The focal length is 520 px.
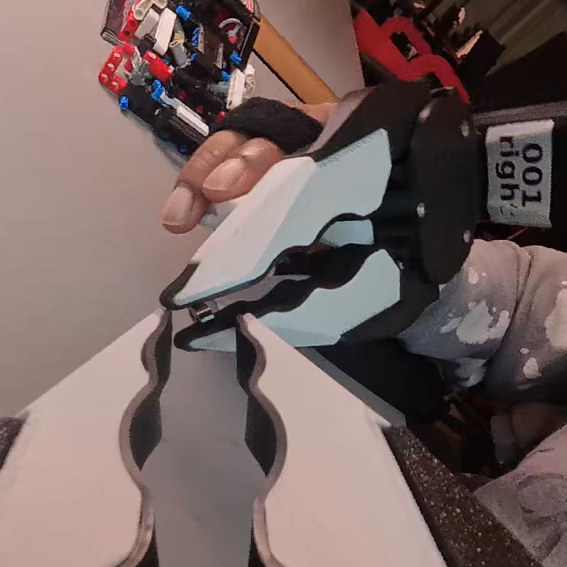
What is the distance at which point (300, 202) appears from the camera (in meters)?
0.172

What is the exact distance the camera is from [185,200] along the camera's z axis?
0.648 ft

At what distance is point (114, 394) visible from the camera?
95 mm

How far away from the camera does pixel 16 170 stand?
0.799ft

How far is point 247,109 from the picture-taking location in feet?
0.678

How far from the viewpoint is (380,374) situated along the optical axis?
37.6cm

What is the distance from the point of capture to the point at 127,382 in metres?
0.099
